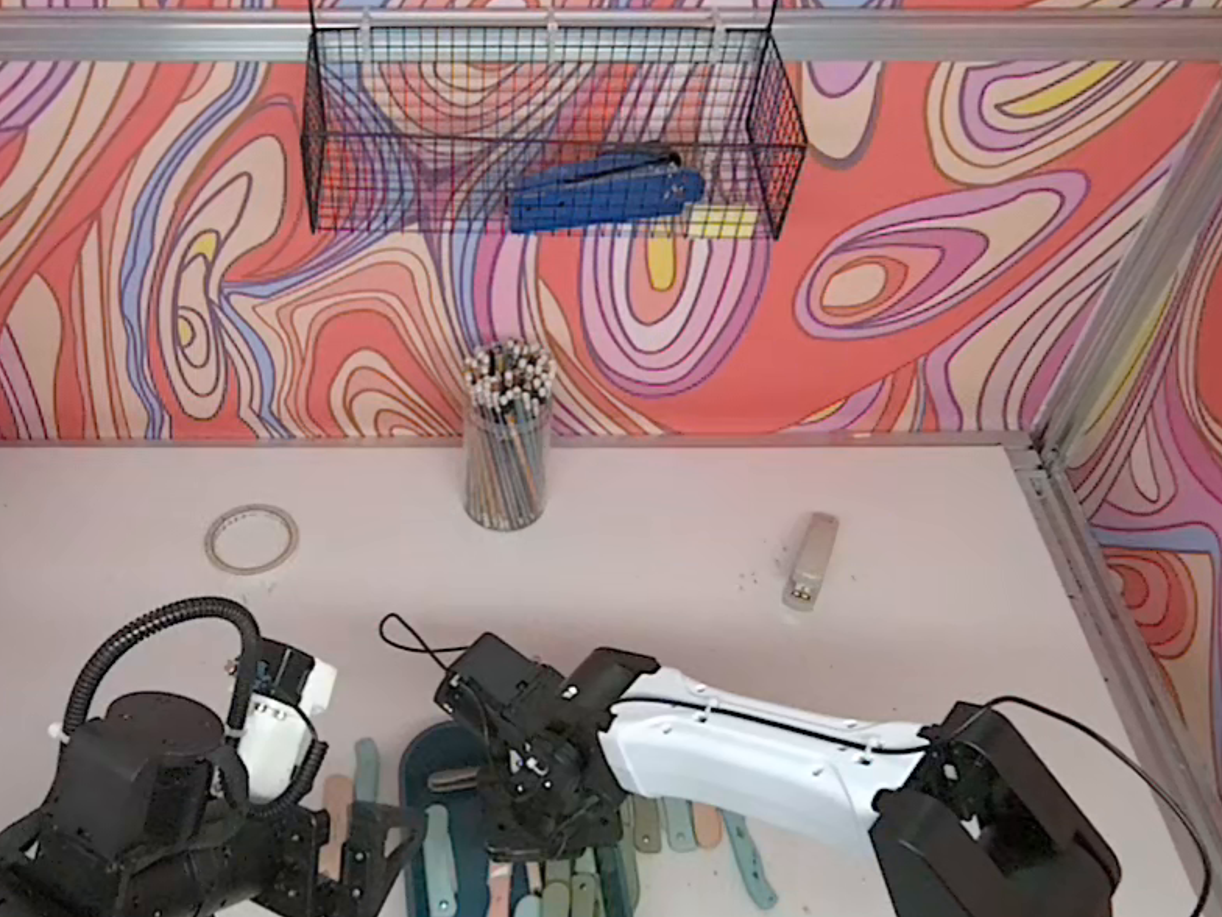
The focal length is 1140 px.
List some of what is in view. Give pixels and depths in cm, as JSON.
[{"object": "pencil holder cup", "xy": [507, 387], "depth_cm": 101.8}, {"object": "blue tool in basket", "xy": [646, 184], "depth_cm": 92.2}, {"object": "masking tape roll", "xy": [251, 540], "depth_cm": 115.1}]
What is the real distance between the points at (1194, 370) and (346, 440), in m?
0.830
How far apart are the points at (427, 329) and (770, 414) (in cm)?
39.0
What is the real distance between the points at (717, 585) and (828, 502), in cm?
16.9
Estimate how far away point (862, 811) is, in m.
0.527
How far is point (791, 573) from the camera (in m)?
1.098
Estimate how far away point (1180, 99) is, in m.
0.973
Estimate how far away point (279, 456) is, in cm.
125.1
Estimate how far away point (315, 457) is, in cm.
125.2
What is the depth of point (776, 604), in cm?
109.6
